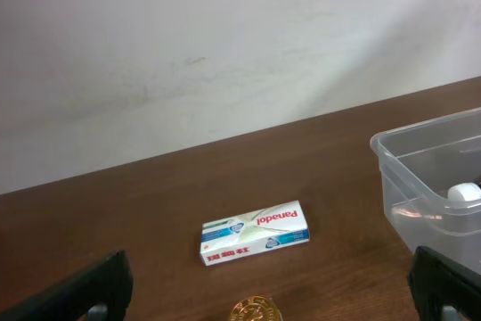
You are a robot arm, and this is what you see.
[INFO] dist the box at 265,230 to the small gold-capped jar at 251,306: 0.114 meters
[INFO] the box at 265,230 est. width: 0.048 meters
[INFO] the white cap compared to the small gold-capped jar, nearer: the small gold-capped jar
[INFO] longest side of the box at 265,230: 0.122 meters
